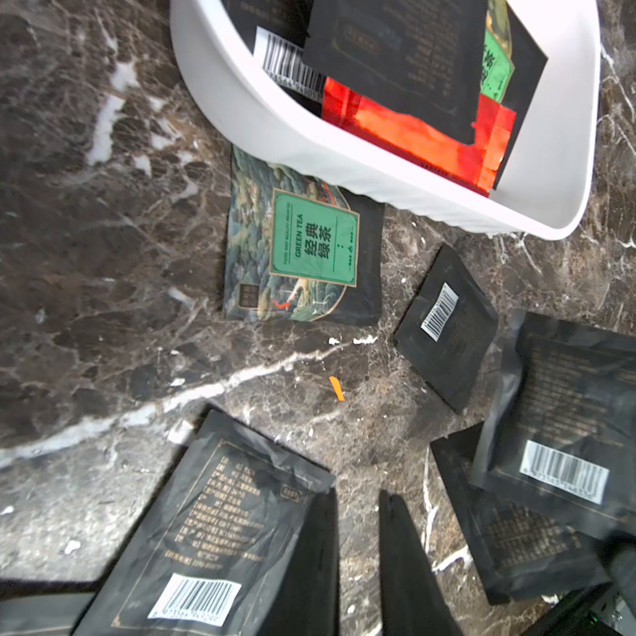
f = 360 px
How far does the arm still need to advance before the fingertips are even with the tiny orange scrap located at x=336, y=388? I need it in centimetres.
9.4
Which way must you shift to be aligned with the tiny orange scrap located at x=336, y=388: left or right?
left
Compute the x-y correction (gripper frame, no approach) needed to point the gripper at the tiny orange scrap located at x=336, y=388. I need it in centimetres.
1.7 to the left, then 3.6 down
